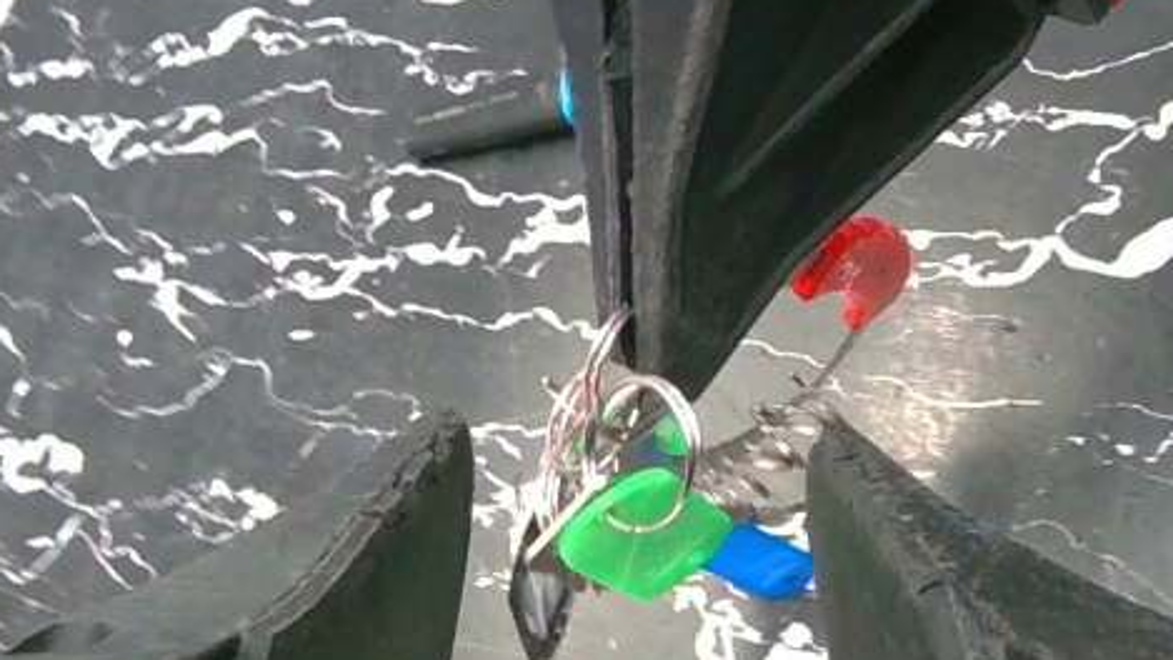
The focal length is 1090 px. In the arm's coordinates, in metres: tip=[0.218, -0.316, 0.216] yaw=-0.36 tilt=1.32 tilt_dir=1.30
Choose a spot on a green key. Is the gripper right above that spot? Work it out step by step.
Green key: pixel (639, 561)
Spot straight below the gripper: (679, 468)
Gap right in the picture ≈ -0.008 m
Gap up in the picture ≈ -0.013 m
Picture right, in the arm's axes = (cos(yaw), sin(yaw)) = (cos(-0.36), sin(-0.36)) = (0.936, -0.352)
Picture up, in the arm's axes = (-sin(yaw), cos(yaw)) = (0.352, 0.936)
Move = gap right * picture right + gap up * picture up = -0.008 * (0.936, -0.352) + (-0.013) * (0.352, 0.936) = (-0.012, -0.009) m
New position = tip + move = (0.218, -0.316) + (-0.012, -0.009) = (0.206, -0.325) m
Length of the move = sqrt((-0.012)^2 + (-0.009)^2) = 0.015 m
Lined up (within 0.02 m)? 0.015 < 0.02, so yes
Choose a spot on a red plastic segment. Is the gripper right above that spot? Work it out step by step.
Red plastic segment: pixel (861, 266)
Spot straight below the gripper: (679, 468)
Gap right in the picture ≈ 0.025 m
Gap up in the picture ≈ 0.053 m
Picture right, in the arm's axes = (cos(yaw), sin(yaw)) = (cos(-0.36), sin(-0.36)) = (0.936, -0.352)
Picture up, in the arm's axes = (-sin(yaw), cos(yaw)) = (0.352, 0.936)
Move = gap right * picture right + gap up * picture up = 0.025 * (0.936, -0.352) + 0.053 * (0.352, 0.936) = (0.042, 0.041) m
New position = tip + move = (0.218, -0.316) + (0.042, 0.041) = (0.260, -0.275) m
Length of the move = sqrt(0.042^2 + 0.041^2) = 0.059 m
Lined up (within 0.02 m)? 0.059 >= 0.02, so no
